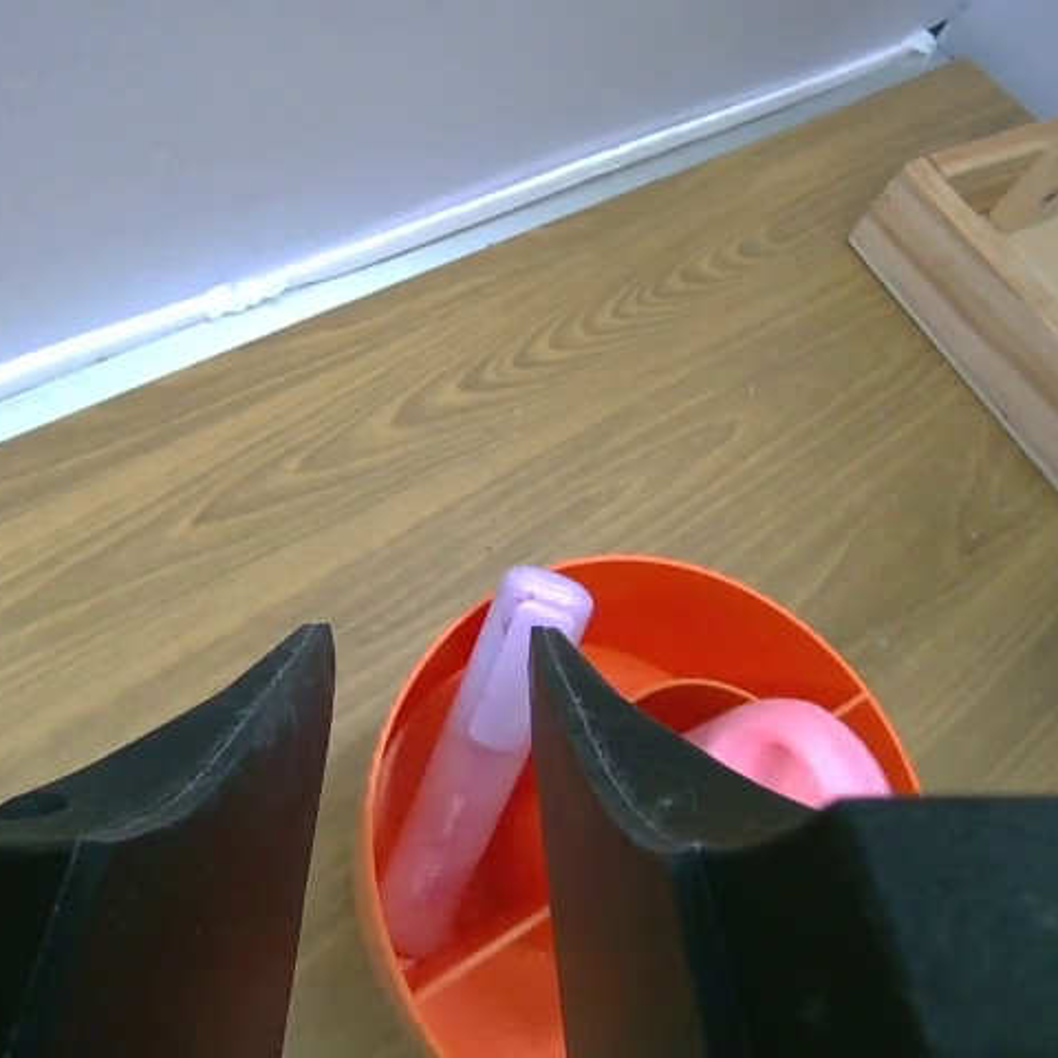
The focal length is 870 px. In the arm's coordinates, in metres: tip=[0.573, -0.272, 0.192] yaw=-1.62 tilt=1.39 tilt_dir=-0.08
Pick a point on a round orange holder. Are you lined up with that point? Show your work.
Round orange holder: at (688, 644)
Going straight down, the gripper lands at: (381, 781)
Gap right in the image ≈ 0.094 m
Gap up in the image ≈ 0.047 m
Image right, in the arm's axes = (cos(yaw), sin(yaw)) = (cos(-1.62), sin(-1.62)) = (-0.049, -0.999)
Image up, in the arm's axes = (-sin(yaw), cos(yaw)) = (0.999, -0.049)
Move = gap right × image right + gap up × image up = 0.094 × (-0.049, -0.999) + 0.047 × (0.999, -0.049) = (0.042, -0.096) m
New position = tip + move = (0.573, -0.272) + (0.042, -0.096) = (0.615, -0.368) m
Length of the move = √(0.042² + (-0.096)²) = 0.105 m
Lined up (within 0.02 m)? 0.105 ≥ 0.02, so no
